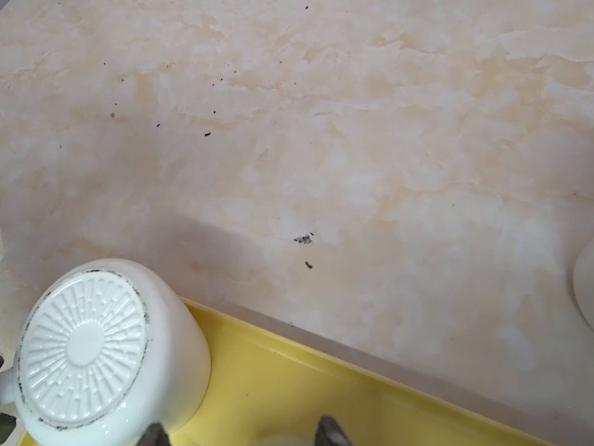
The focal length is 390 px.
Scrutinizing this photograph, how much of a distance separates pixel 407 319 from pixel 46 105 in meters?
0.413

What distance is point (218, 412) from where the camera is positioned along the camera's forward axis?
0.248 metres

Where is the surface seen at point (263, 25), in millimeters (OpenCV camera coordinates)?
(-37, -191, 406)

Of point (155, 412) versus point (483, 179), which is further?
point (483, 179)

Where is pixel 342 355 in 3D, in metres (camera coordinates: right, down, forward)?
(0.027, 0.078, 0.258)

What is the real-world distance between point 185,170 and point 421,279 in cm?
20.6

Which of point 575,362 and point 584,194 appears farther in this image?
point 584,194

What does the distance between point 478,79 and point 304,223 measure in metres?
0.179

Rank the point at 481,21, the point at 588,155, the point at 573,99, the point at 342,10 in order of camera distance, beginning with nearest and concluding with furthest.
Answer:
the point at 588,155
the point at 573,99
the point at 481,21
the point at 342,10

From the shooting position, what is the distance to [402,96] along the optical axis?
0.342 metres

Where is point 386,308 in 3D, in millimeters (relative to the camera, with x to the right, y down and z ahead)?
(56, 52, 268)

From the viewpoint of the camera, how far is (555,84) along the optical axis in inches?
12.92

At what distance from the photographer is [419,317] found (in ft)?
0.864

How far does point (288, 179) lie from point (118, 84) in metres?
0.226

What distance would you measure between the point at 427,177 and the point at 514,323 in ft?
0.348

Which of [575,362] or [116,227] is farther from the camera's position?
[116,227]

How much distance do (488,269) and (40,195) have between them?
37.8cm

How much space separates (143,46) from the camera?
420 millimetres

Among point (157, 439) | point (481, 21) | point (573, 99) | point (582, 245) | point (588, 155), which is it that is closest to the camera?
point (157, 439)

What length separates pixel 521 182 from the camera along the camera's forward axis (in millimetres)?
296

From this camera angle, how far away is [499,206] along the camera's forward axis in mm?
290

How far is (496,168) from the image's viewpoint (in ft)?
0.994

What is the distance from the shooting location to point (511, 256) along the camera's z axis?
0.275 metres
